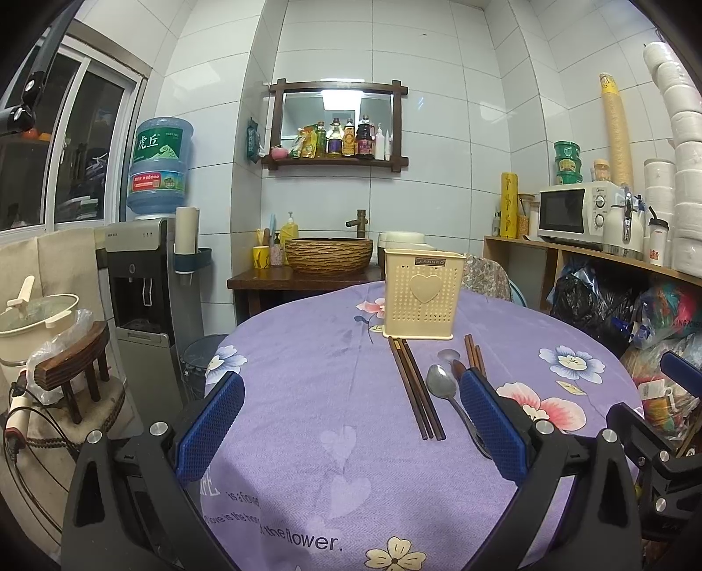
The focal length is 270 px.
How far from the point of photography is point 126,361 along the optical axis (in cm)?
80.8

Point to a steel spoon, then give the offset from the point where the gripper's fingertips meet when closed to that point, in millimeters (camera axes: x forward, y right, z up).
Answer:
(443, 389), offset (174, 114, -82)

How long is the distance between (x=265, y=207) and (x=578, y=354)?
147.0 cm

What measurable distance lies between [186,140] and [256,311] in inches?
30.32

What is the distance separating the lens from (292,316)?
57.1cm

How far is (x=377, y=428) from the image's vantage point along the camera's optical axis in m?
0.25

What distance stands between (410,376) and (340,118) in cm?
142.7

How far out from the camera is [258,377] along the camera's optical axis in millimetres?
331

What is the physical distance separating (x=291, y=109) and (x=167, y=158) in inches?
32.67

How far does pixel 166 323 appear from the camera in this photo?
80.9 centimetres

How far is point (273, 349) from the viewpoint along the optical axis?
41.8cm

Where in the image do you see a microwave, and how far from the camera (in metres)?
[575,215], 0.783 metres

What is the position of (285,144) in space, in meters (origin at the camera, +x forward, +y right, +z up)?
(1.298, -0.367, 0.831)

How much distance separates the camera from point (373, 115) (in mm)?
1269

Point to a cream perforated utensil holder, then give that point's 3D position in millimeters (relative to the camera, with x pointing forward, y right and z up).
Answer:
(424,300), at (458, 126, -9)

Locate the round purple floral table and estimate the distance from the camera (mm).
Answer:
(316, 395), 306 mm

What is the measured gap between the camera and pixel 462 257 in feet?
1.42

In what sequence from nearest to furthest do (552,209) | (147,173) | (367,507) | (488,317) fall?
1. (367,507)
2. (488,317)
3. (147,173)
4. (552,209)

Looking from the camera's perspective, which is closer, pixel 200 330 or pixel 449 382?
pixel 449 382

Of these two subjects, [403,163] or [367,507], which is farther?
[403,163]

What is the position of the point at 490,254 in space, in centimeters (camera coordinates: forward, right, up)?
(145.0, 83.2, 24.4)

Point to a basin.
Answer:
(327, 255)

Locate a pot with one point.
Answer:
(26, 334)
